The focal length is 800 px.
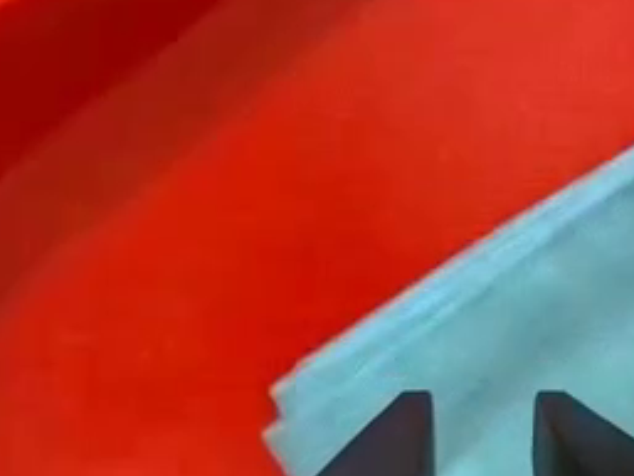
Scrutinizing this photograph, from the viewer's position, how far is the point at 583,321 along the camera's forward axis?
14.7 centimetres

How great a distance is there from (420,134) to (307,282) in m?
0.038

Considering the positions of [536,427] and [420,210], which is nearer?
[536,427]

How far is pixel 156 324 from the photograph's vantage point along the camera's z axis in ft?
0.535

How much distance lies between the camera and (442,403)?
0.149 meters

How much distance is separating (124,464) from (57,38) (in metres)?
0.082

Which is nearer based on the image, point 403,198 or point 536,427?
point 536,427

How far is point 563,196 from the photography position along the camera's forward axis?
149 mm

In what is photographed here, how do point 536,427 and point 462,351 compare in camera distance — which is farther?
point 462,351

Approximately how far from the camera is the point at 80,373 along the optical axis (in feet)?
0.535

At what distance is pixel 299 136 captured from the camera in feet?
0.536

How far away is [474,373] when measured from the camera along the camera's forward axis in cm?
14.8

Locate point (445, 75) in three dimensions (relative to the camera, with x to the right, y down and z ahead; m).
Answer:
(0.026, -0.033, 0.163)

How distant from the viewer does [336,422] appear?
15.5cm

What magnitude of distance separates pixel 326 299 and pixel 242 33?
55mm

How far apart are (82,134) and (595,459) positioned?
0.394 feet

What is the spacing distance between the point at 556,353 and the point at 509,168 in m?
0.040

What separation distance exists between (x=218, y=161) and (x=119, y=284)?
3.1 centimetres

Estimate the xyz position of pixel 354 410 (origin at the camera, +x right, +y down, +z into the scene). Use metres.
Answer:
(0.007, 0.033, 0.153)

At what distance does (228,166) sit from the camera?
16.3cm

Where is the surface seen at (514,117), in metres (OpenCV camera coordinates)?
(0.041, -0.025, 0.163)
